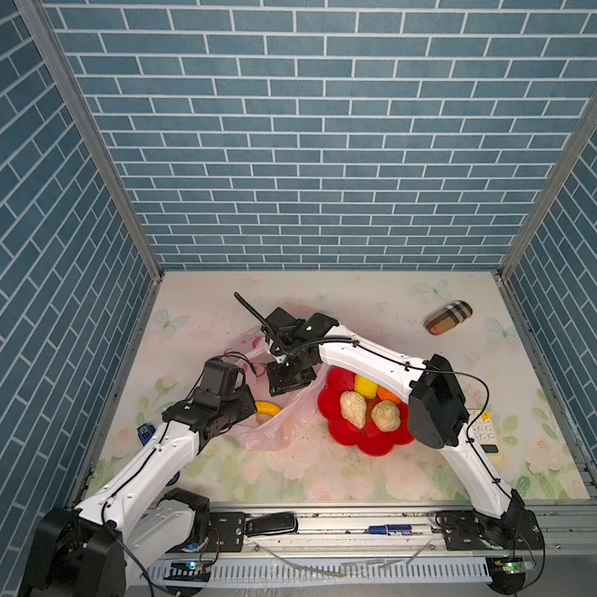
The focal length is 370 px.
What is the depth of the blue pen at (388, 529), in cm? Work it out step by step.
Real size ≈ 9.8 cm
Edges: (364, 529), (413, 529)
Size in the image = 413 − 364 = 49 px
Distance from the camera = focal length × real size / size in the image = 370 × 9.8 / 49 = 74.0 cm
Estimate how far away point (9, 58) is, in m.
0.674
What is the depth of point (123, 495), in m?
0.453
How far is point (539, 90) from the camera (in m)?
0.841
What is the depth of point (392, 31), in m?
0.745
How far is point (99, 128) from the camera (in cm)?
89.7
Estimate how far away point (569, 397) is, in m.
0.974
